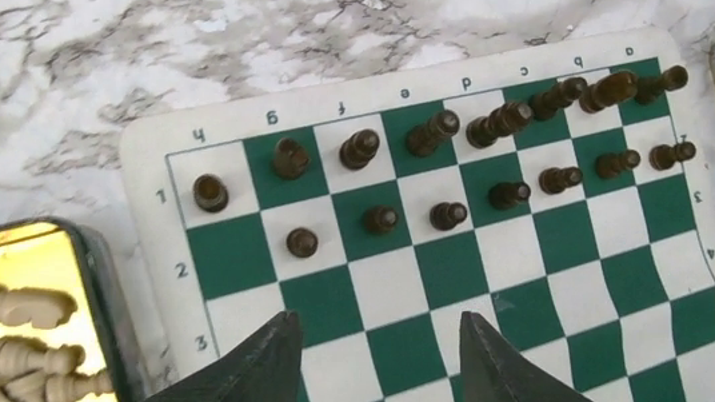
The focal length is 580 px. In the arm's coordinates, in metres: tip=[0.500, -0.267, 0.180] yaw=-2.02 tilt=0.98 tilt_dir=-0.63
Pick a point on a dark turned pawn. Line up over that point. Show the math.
Dark turned pawn: pixel (670, 80)
Where the gripper would land: (307, 313)
Error right in the picture ~ 0.199 m
Error up in the picture ~ 0.133 m
Picture right, in the arm's axes = (cos(yaw), sin(yaw)) = (cos(-2.02), sin(-2.02)) = (-0.434, -0.901)
Picture up, in the arm's axes = (-sin(yaw), cos(yaw)) = (0.901, -0.434)
Move = error right * picture right + error up * picture up = 0.199 * (-0.434, -0.901) + 0.133 * (0.901, -0.434) = (0.033, -0.237) m
Target = tip + move = (0.500, -0.267) + (0.033, -0.237) = (0.533, -0.504) m
Distance to move = sqrt(0.033**2 + (-0.237)**2) = 0.239 m
Lined up before the move (within 0.02 m)? 0.239 >= 0.02, so no
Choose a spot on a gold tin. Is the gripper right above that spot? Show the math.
Gold tin: pixel (42, 254)
Where the gripper would land: (307, 313)
Error right in the picture ~ -0.123 m
Error up in the picture ~ 0.027 m
Picture right, in the arm's axes = (cos(yaw), sin(yaw)) = (cos(-2.02), sin(-2.02)) = (-0.434, -0.901)
Picture up, in the arm's axes = (-sin(yaw), cos(yaw)) = (0.901, -0.434)
Move = error right * picture right + error up * picture up = -0.123 * (-0.434, -0.901) + 0.027 * (0.901, -0.434) = (0.078, 0.099) m
Target = tip + move = (0.500, -0.267) + (0.078, 0.099) = (0.578, -0.168) m
Distance to move = sqrt(0.078**2 + 0.099**2) = 0.126 m
Lined up (within 0.02 m)? 0.126 >= 0.02, so no
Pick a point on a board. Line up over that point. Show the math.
Board: pixel (595, 270)
Where the gripper would land: (307, 313)
Error right in the picture ~ 0.170 m
Error up in the picture ~ 0.025 m
Picture right, in the arm's axes = (cos(yaw), sin(yaw)) = (cos(-2.02), sin(-2.02)) = (-0.434, -0.901)
Picture up, in the arm's axes = (-sin(yaw), cos(yaw)) = (0.901, -0.434)
Move = error right * picture right + error up * picture up = 0.170 * (-0.434, -0.901) + 0.025 * (0.901, -0.434) = (-0.051, -0.164) m
Target = tip + move = (0.500, -0.267) + (-0.051, -0.164) = (0.449, -0.431) m
Distance to move = sqrt((-0.051)**2 + (-0.164)**2) = 0.172 m
Lined up before the move (within 0.02 m)? 0.172 >= 0.02, so no
